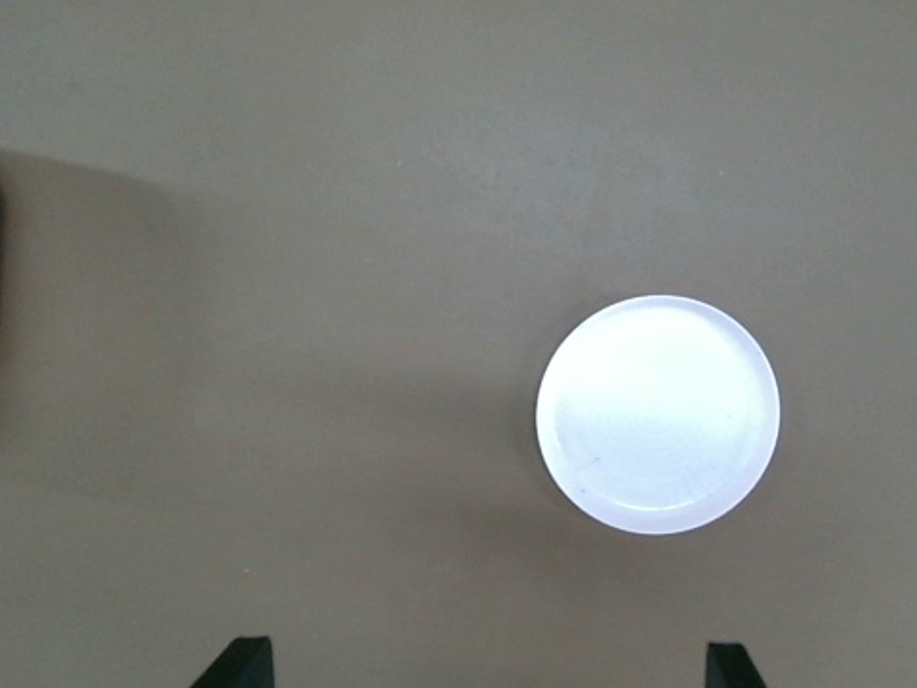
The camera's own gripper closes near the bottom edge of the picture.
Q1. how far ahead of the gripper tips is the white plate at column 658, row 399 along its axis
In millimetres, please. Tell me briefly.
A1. 408 mm or so.

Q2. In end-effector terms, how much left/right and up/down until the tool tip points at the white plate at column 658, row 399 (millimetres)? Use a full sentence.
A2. Move the gripper 101 mm to the right and 7 mm up.

